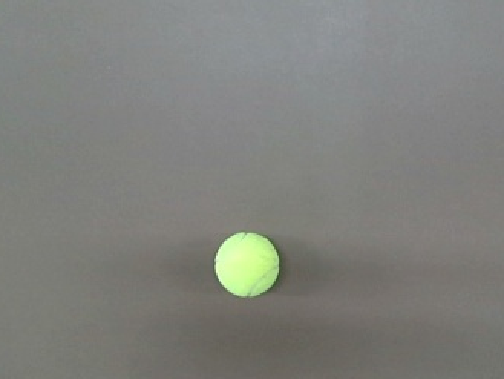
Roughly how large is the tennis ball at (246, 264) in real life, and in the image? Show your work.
Physical span ~ 6.5 cm
Opposite edges: (246, 232), (246, 296)
Span in pixels = 296 - 232 = 64 px
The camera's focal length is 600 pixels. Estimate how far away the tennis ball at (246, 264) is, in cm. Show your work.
Distance from the camera = focal length * physical span / span in pixels = 600 * 6.5 / 64 = 60.9 cm
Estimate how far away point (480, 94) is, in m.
0.620
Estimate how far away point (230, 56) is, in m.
0.622
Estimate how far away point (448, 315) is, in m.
0.649
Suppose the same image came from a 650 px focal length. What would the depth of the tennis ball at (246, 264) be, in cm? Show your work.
Distance from the camera = focal length * physical span / span in pixels = 650 * 6.5 / 64 = 66.0 cm
